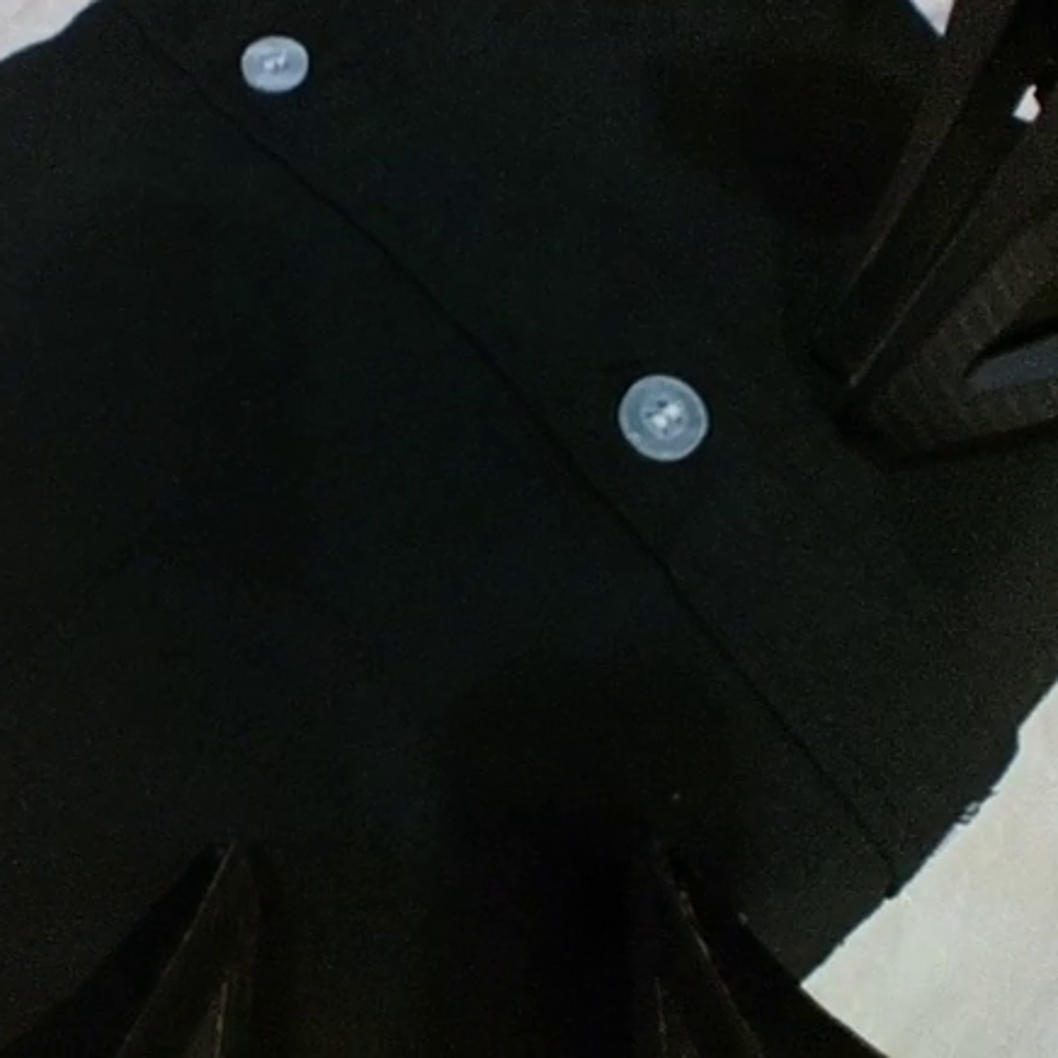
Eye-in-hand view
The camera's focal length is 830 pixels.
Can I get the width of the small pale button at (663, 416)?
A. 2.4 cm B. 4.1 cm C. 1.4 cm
C
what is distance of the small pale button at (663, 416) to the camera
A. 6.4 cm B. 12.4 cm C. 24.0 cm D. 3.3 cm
B
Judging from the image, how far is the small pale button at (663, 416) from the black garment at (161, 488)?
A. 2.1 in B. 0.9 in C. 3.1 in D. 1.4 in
C
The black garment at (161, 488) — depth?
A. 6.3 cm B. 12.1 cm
B
